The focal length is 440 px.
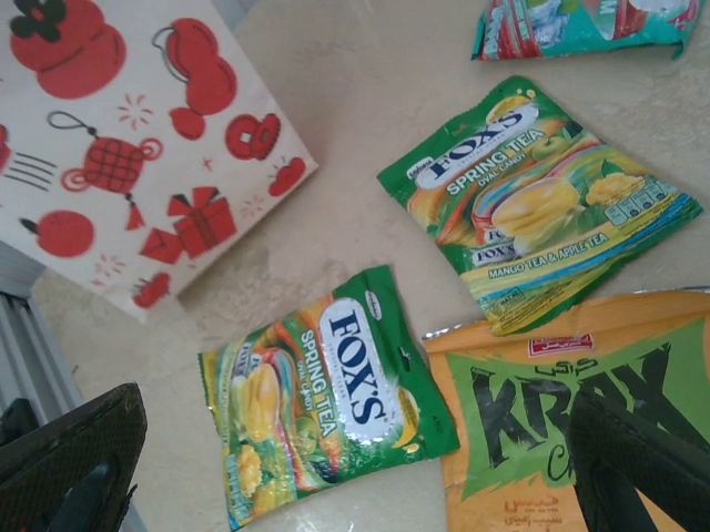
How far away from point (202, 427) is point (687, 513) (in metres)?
0.350

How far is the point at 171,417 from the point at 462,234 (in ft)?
0.935

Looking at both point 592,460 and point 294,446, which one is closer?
point 592,460

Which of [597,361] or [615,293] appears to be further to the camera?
[615,293]

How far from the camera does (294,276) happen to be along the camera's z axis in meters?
0.371

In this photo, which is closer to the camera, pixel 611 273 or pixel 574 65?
pixel 611 273

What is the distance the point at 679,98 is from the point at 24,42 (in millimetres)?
393

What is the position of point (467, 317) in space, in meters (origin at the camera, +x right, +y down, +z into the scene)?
(0.076, 0.036, 0.289)

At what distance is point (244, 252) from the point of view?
0.412 meters

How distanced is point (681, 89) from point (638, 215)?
111mm

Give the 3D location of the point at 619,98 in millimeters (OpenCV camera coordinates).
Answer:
(186, -115, 302)

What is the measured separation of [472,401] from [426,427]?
0.031 metres

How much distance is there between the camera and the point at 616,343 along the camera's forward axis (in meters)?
0.224

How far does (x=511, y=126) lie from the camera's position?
30.6 cm

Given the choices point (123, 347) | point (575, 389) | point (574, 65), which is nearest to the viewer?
point (575, 389)

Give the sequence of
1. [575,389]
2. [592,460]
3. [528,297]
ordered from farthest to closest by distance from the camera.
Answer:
[528,297] > [575,389] > [592,460]

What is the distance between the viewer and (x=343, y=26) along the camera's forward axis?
0.490m

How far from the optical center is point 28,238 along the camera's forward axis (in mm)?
278

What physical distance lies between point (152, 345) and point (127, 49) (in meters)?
0.268

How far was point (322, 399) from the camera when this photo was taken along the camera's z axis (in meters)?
0.283

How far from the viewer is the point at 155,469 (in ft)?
1.168

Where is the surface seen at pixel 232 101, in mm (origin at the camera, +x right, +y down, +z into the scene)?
(-86, -116, 311)

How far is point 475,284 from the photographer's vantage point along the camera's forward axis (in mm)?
267
